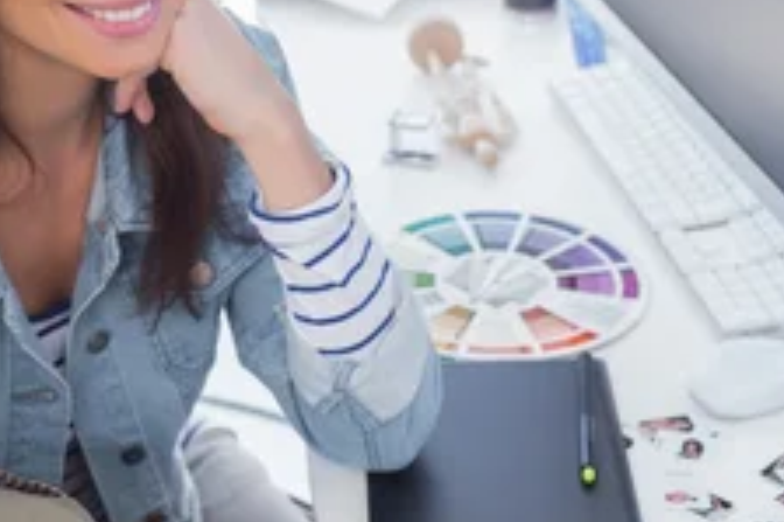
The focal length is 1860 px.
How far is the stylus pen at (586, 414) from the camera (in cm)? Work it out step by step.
Edges: (588, 356), (588, 490)
True size across the view ≈ 10.7 cm
Size in pixels = 490 - 356 = 134 px
Depth = focal length * true size / size in pixels = 1860 * 10.7 / 134 = 148.5 cm
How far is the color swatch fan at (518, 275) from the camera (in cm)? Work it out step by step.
Edges: (412, 283), (643, 283)
True size across the view ≈ 21.5 cm
Size in pixels = 643 - 412 = 231 px
Depth = focal length * true size / size in pixels = 1860 * 21.5 / 231 = 173.1 cm
